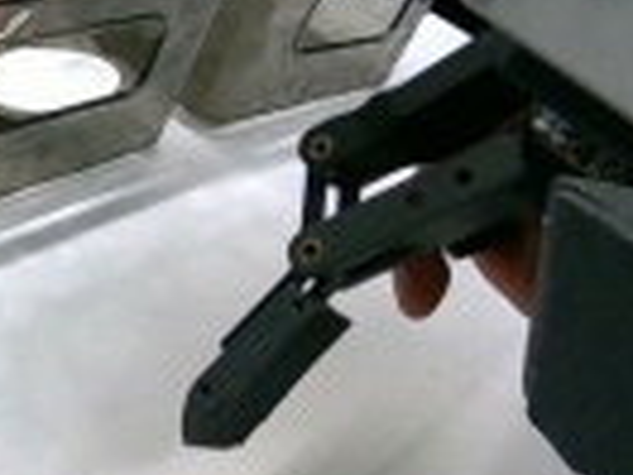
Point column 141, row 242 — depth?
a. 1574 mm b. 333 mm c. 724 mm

b

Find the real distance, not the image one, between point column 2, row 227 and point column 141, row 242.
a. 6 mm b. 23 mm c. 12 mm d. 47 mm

d

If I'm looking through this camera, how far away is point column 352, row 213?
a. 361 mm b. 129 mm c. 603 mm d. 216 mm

d

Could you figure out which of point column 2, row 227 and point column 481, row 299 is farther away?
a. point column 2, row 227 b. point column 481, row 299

b

